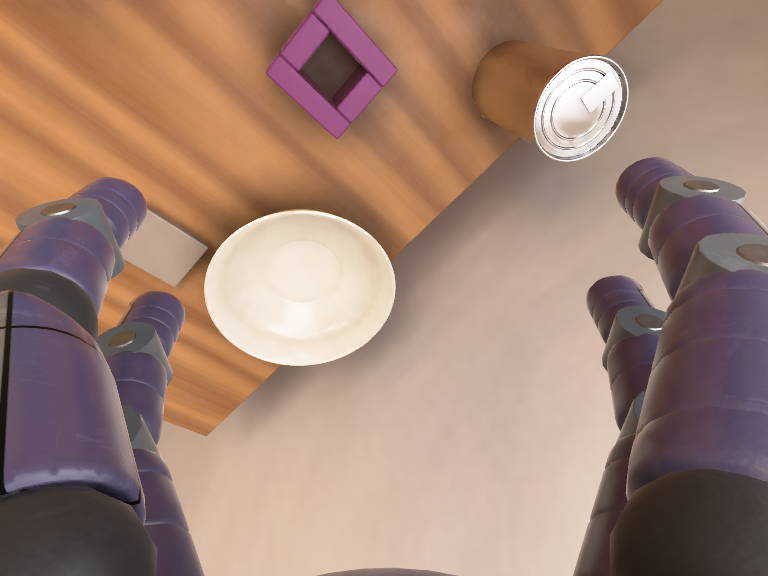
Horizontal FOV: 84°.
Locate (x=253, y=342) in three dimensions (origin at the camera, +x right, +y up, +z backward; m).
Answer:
(-0.136, -0.057, -0.443)

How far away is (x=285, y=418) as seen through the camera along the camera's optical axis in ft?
1.996

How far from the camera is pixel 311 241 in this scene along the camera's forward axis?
0.428 m

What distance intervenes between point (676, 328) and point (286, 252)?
392 mm

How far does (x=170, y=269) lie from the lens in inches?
16.42

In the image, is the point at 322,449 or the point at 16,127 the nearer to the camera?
the point at 16,127

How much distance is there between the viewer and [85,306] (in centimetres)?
8.6

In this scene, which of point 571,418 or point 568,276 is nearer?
point 571,418

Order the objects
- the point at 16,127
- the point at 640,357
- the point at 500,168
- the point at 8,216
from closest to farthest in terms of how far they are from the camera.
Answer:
the point at 640,357
the point at 16,127
the point at 8,216
the point at 500,168

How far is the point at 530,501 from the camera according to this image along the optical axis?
304 mm

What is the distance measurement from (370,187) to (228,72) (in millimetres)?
153

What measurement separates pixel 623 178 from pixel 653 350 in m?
0.055

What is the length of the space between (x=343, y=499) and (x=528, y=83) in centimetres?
41.3

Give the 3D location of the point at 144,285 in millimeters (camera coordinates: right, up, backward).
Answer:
(-243, 3, -431)

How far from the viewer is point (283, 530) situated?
0.480m

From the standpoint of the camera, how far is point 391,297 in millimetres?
428

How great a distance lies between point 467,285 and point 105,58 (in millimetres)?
383

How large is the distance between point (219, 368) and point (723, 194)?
0.505m

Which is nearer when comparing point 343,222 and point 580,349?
point 580,349

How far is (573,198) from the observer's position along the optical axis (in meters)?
0.433

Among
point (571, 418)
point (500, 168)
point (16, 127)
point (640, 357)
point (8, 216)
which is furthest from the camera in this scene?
point (500, 168)

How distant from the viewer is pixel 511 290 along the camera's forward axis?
42.6 centimetres

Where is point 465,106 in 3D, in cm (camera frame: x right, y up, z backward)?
(7.4, 16.6, -38.8)
